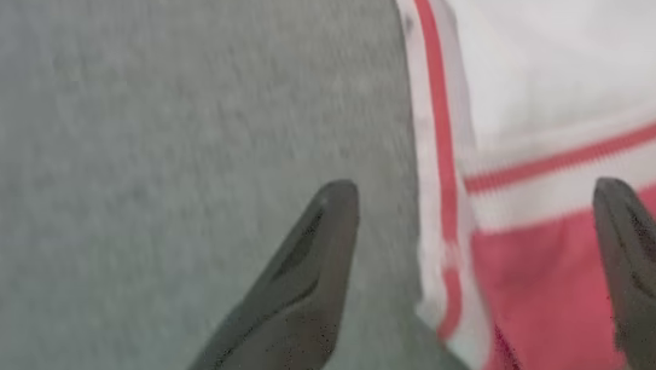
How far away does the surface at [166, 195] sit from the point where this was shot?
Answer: 0.122 metres
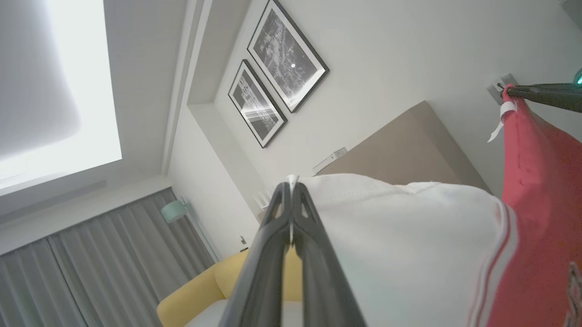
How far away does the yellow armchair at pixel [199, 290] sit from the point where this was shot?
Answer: 2.365 metres
